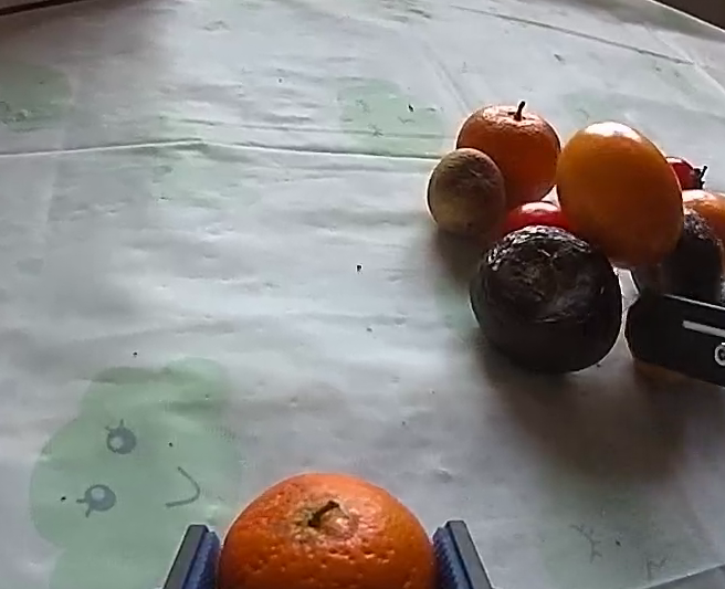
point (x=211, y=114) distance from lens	255 mm
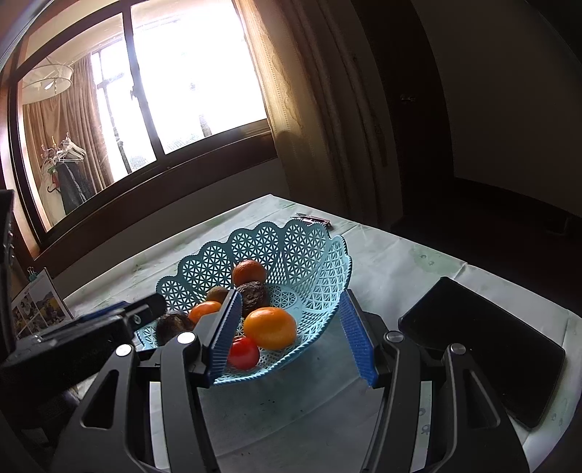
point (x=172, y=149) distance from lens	762 mm
